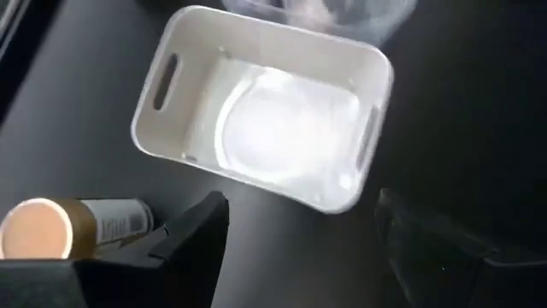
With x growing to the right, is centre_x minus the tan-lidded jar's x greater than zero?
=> yes
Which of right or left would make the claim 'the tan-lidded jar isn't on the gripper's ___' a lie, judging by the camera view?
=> left
